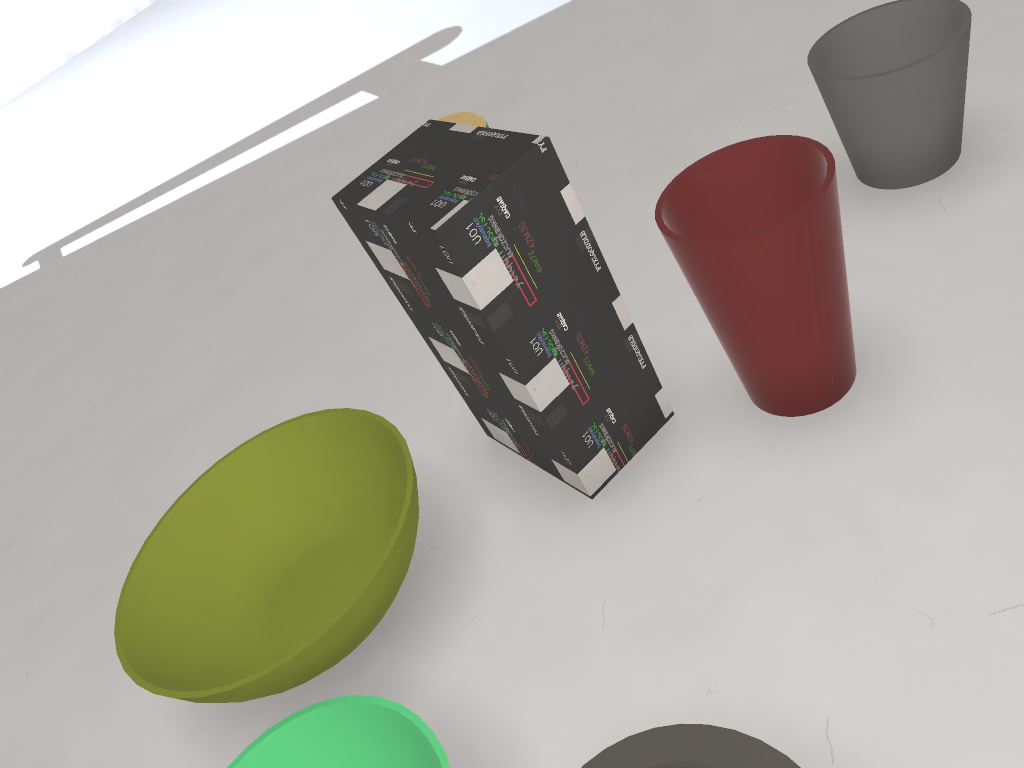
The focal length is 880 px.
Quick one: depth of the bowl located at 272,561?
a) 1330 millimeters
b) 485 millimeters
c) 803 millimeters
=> b)
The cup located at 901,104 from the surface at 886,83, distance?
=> 16 millimeters
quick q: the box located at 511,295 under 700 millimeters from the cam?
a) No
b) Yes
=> b)
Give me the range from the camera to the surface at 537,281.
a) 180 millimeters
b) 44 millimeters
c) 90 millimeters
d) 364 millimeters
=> d)
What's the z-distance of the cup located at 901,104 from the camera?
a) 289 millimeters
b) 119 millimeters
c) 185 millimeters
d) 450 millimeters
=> d)
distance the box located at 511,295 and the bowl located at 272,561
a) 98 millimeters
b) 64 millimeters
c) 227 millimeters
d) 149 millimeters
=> c)
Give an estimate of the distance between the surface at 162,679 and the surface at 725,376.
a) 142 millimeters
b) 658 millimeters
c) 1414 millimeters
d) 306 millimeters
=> d)
